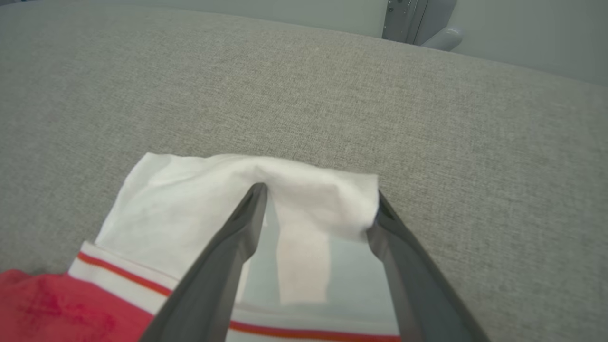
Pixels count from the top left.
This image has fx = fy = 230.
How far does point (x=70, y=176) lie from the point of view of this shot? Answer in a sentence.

From the viewpoint of this photo, point (x=70, y=176) is 13.8 centimetres away.

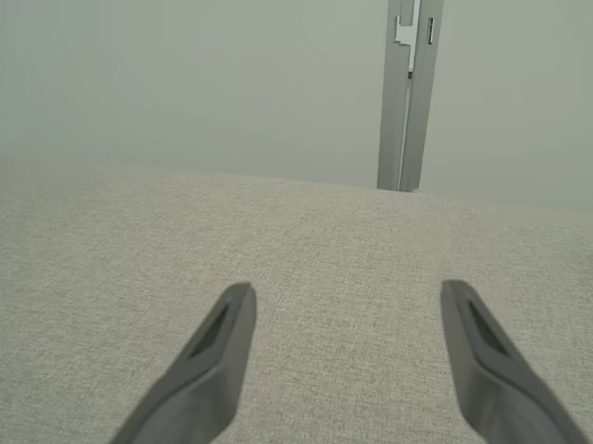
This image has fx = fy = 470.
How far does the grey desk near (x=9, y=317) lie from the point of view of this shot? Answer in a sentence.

From the viewpoint of this photo, the grey desk near (x=9, y=317) is 29.5 centimetres away.

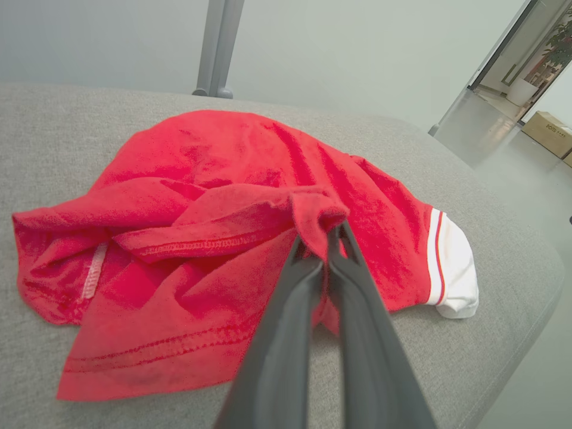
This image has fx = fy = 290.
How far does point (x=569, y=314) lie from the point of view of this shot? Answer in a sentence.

From the viewpoint of this photo, point (x=569, y=314) is 94.1 centimetres away.

